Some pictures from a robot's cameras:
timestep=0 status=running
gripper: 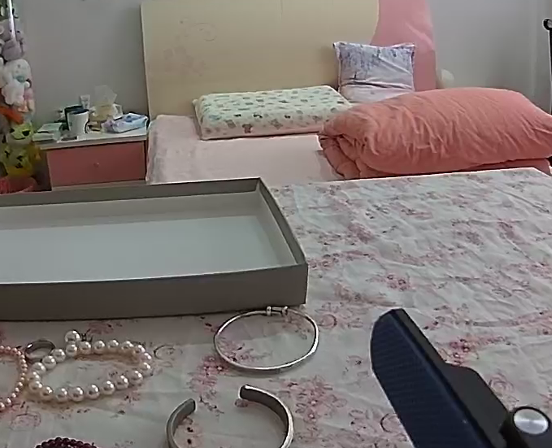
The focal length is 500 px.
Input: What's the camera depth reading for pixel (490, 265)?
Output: Approx. 421 mm.
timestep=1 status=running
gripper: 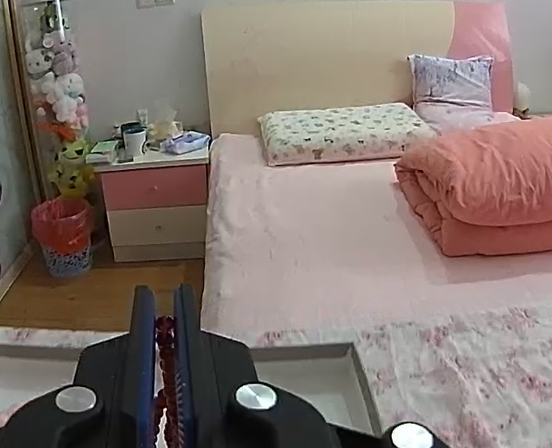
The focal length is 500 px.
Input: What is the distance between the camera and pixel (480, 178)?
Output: Approx. 1129 mm.
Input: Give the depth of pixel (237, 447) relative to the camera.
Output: Approx. 75 mm.
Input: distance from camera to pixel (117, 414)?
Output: Approx. 78 mm.
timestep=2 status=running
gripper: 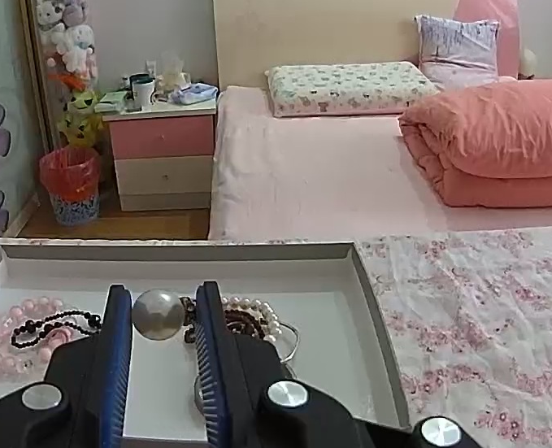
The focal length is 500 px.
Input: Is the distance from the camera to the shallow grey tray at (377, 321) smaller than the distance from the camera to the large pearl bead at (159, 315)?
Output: No.
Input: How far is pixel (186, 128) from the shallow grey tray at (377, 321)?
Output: Approx. 1736 mm.
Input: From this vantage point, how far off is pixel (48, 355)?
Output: Approx. 328 mm.
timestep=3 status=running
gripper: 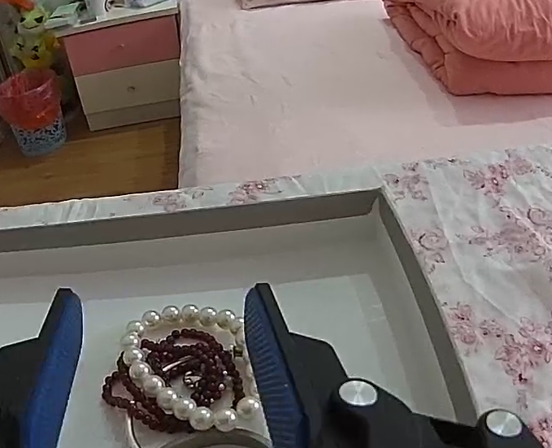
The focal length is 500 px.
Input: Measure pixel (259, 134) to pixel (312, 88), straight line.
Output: Approx. 212 mm.
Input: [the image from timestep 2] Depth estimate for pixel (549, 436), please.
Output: Approx. 272 mm.
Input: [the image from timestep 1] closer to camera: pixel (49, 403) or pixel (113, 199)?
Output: Pixel (49, 403).
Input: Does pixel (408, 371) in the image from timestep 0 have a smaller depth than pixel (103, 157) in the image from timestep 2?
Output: Yes.
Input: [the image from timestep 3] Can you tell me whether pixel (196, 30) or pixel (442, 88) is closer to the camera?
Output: Pixel (442, 88).
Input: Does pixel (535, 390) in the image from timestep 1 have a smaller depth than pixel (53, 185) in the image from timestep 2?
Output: Yes.
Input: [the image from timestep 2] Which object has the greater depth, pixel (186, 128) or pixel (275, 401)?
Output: Pixel (186, 128).
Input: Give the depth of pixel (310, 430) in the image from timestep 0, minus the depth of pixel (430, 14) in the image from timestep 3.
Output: -843 mm.
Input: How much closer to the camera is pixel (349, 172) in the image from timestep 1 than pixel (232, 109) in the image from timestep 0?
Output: 311 mm.
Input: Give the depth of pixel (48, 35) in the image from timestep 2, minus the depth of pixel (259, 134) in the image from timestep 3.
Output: 919 mm.
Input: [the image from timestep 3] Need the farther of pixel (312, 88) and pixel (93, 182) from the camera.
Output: Pixel (93, 182).
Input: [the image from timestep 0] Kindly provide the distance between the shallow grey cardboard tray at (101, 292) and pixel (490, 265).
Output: Approx. 326 mm.
